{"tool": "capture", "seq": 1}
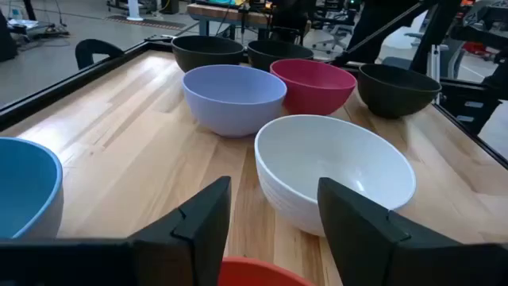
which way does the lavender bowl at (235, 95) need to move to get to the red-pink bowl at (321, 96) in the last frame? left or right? Right.
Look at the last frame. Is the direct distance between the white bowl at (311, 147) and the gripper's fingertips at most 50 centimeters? Yep.
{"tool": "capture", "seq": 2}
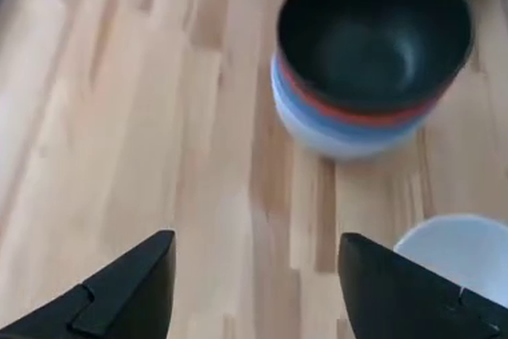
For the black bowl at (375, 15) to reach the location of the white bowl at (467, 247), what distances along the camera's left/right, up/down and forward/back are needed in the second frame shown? Right: 6.2 centimeters, down: 21.2 centimeters and back: 4.4 centimeters.
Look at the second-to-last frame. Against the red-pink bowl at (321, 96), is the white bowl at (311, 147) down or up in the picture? Down.
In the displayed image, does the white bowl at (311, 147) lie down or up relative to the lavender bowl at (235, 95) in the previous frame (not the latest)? Down.
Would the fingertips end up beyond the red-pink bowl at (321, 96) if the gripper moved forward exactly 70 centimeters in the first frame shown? Yep.
